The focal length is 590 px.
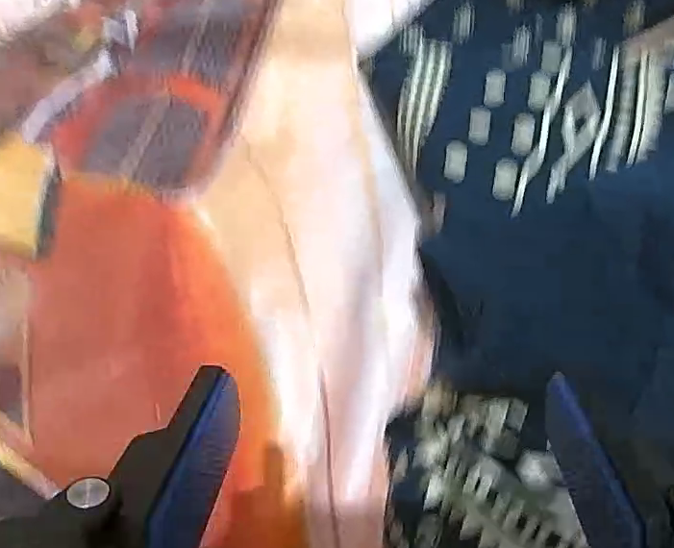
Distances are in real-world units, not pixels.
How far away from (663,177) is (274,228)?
0.463 ft

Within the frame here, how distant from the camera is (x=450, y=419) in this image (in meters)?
0.176

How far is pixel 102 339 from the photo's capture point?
0.174 metres

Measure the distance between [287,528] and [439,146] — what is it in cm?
14.4

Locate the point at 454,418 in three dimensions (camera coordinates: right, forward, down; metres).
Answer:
(0.035, 0.175, 0.045)

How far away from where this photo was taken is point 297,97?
238 mm

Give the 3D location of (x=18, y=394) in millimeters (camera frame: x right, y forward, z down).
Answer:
(-96, 157, 37)

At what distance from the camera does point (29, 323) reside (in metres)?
0.164

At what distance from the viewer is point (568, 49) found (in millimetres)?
220

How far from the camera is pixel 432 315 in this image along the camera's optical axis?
21.0 centimetres

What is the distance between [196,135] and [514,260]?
127 millimetres

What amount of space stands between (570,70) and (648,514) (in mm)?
192

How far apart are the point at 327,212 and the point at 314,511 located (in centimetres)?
10.9

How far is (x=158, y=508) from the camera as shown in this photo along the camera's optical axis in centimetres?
7.8

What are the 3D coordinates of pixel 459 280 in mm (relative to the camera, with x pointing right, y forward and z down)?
(37, 176, 2)

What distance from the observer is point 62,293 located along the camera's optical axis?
171mm

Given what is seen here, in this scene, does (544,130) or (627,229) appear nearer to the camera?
(627,229)

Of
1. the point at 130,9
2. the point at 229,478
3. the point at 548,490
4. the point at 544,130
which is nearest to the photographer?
the point at 548,490

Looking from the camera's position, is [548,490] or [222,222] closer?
[548,490]

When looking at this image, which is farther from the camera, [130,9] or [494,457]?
[130,9]

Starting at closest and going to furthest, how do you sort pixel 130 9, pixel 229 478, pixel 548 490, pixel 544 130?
pixel 548 490 < pixel 229 478 < pixel 544 130 < pixel 130 9

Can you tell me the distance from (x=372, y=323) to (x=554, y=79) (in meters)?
0.118

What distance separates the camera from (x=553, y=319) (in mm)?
159
